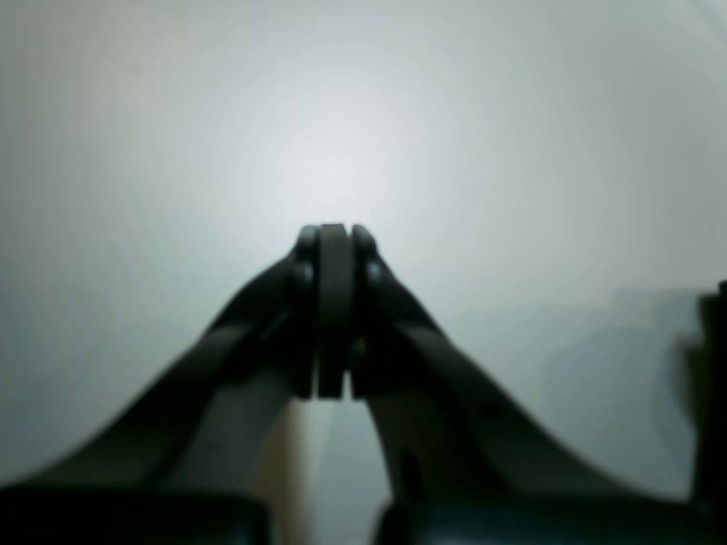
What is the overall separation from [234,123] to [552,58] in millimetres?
173

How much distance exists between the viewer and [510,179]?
0.676 ft

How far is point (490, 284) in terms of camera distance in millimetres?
190

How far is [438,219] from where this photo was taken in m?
0.193

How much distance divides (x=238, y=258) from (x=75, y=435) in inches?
3.51

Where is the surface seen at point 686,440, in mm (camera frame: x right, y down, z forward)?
(142, 74, 192)

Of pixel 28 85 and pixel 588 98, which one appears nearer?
pixel 28 85

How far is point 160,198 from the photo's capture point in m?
0.167

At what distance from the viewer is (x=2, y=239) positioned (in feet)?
0.492

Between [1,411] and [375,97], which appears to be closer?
[1,411]

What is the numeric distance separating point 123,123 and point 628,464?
0.863 feet

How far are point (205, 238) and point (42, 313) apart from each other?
0.068 m

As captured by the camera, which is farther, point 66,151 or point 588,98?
point 588,98

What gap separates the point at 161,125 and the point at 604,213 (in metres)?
0.214

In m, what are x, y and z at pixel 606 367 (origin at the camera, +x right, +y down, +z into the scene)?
(0.107, 0.042, 0.192)

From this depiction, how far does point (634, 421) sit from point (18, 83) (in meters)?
0.306

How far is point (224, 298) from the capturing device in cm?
16.3

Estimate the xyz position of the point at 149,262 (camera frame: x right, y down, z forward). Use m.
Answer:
(-0.087, -0.004, 0.160)

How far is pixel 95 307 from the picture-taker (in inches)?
5.99

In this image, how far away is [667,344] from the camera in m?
0.202

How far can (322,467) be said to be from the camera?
15.6 centimetres
